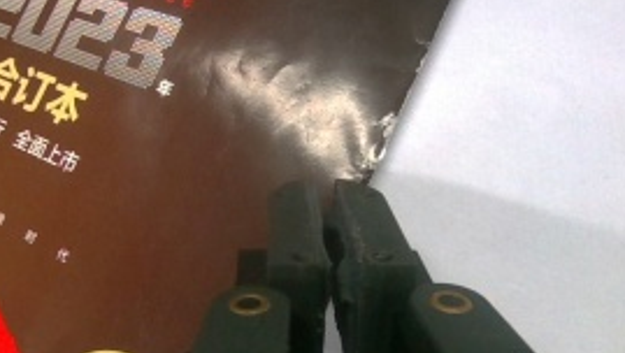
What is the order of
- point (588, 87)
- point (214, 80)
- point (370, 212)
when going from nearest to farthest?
1. point (370, 212)
2. point (588, 87)
3. point (214, 80)

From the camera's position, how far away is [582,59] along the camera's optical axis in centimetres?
11.7

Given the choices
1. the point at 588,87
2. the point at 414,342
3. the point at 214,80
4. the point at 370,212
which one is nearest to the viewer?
the point at 414,342

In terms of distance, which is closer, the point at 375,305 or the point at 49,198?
the point at 375,305

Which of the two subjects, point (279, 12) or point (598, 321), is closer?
point (598, 321)

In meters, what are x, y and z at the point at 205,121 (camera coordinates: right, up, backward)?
(-0.028, 0.014, -0.132)

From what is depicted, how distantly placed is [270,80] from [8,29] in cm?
9.5

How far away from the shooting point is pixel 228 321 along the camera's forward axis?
67 mm

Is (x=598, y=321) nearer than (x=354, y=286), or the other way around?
(x=354, y=286)

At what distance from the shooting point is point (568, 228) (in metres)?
0.11

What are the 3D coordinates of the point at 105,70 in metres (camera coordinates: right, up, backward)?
(-0.060, 0.031, -0.144)

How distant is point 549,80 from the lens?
11.7 cm

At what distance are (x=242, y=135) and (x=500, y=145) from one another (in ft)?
0.20

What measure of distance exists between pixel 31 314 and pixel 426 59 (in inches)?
4.76

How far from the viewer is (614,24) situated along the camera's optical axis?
117 mm

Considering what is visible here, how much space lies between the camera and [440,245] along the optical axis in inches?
4.43

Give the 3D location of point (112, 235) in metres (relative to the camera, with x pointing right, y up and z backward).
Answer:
(-0.053, -0.016, -0.129)

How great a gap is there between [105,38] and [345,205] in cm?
9.9

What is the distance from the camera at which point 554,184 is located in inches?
4.36

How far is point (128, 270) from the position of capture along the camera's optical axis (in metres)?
0.12

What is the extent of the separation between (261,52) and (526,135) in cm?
6.8

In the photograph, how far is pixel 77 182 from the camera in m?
0.14

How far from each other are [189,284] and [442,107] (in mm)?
74
